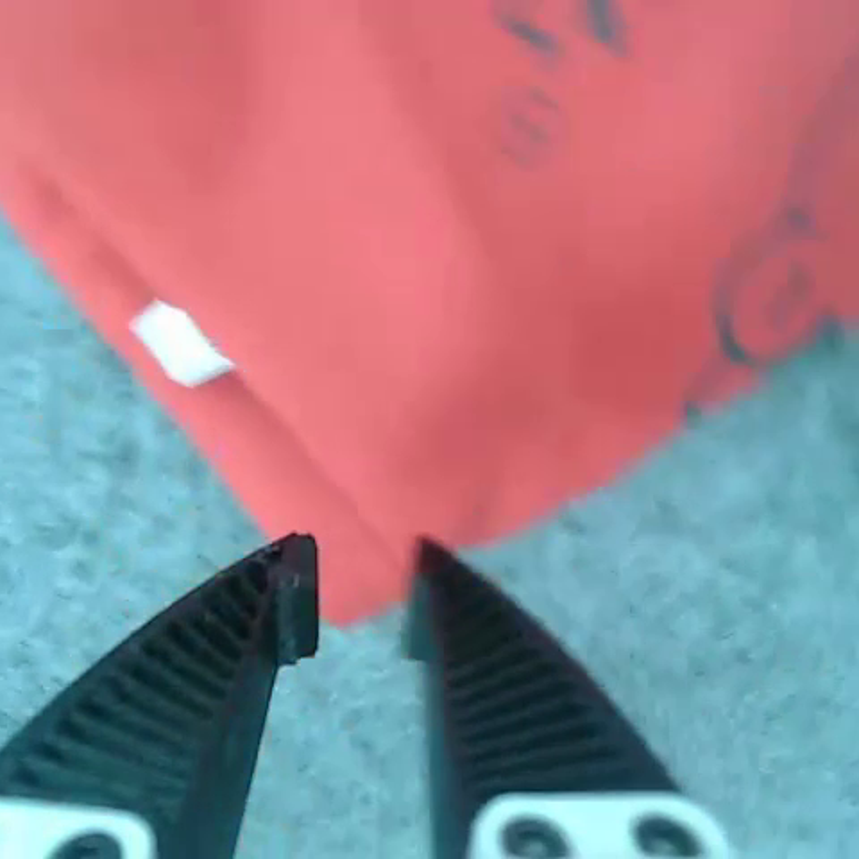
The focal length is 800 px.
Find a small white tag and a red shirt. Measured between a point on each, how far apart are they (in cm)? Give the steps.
Small white tag: pixel (179, 340), depth: about 18.0 cm
Red shirt: pixel (376, 267), depth: about 17.0 cm
Offset in the image plane: about 4.6 cm
Depth offset = 18.0 - 17.0 = 1.0 cm
Total distance = sqrt(offset in the image plane^2 + depth offset^2) = sqrt(4.6^2 + 1.0^2) = 4.7 cm
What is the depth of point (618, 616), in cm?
21.4
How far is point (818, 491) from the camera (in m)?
0.193
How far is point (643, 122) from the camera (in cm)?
15.4
